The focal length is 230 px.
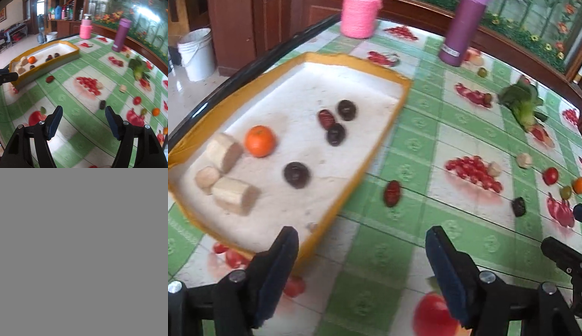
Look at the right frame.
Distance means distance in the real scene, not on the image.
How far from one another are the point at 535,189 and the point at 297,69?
433mm

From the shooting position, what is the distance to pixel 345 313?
16.7 centimetres

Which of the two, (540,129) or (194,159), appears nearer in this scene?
(194,159)

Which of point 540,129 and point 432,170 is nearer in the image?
point 432,170

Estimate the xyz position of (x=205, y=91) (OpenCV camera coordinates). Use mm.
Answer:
(-1243, -573, 1307)

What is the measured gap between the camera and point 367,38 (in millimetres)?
483

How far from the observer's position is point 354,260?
197 mm

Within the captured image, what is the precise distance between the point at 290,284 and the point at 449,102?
1.200 ft

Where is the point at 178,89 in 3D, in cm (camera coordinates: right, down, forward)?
(-156.6, -64.6, 127.7)

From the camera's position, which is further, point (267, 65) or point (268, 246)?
point (267, 65)

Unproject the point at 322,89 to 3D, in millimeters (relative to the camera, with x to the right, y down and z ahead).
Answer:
(-77, -119, 328)

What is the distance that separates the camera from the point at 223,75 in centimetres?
143.6

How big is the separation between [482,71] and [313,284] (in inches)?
21.88

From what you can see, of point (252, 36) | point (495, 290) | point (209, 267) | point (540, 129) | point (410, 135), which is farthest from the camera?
point (252, 36)

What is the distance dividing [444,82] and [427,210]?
0.963 ft

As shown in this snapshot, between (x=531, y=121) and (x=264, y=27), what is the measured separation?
1486 millimetres

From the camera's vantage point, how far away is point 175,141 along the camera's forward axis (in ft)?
0.707

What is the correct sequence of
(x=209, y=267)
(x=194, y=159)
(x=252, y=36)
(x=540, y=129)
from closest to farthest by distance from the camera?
(x=209, y=267) → (x=194, y=159) → (x=540, y=129) → (x=252, y=36)

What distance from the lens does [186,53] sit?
1133 millimetres

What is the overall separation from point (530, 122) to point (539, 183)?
0.451ft

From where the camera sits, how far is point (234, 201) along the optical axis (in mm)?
175

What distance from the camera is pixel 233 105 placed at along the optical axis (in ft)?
0.805

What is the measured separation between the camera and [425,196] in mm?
256
